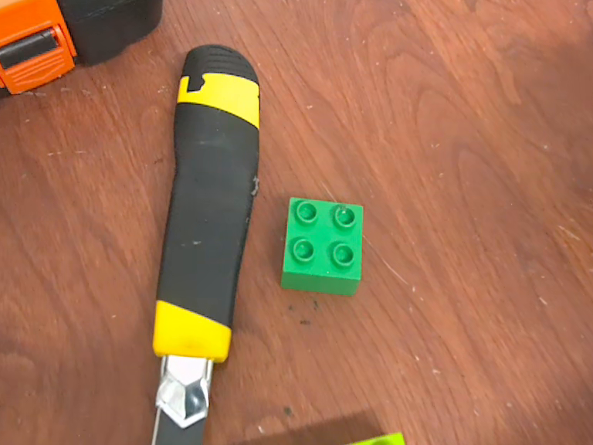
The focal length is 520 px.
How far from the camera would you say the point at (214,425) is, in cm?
Roughly 20.0 centimetres.
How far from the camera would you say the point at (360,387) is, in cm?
Roughly 20.9 centimetres.
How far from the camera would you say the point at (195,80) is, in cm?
Roughly 24.2 centimetres.
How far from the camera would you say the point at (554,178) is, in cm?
Roughly 25.5 centimetres.
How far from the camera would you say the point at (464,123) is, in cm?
Roughly 26.4 centimetres.
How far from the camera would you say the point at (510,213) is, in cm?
Roughly 24.5 centimetres.
